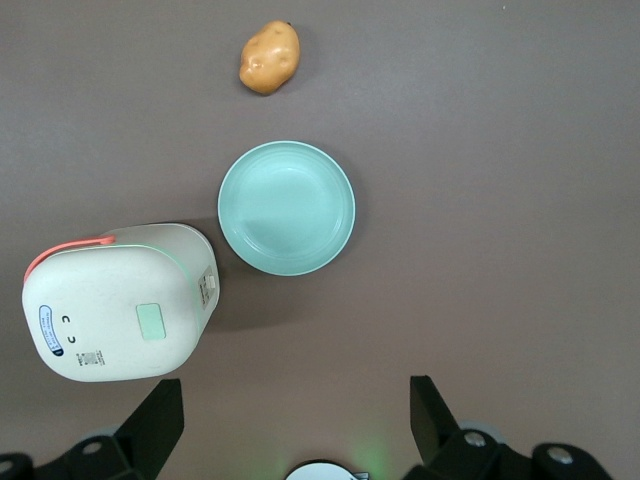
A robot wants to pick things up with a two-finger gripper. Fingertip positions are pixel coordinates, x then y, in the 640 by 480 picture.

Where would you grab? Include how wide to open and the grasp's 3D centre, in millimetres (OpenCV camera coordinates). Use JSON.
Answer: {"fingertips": [[249, 32], [293, 87]], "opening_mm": 89, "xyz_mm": [-71, -242, 514]}

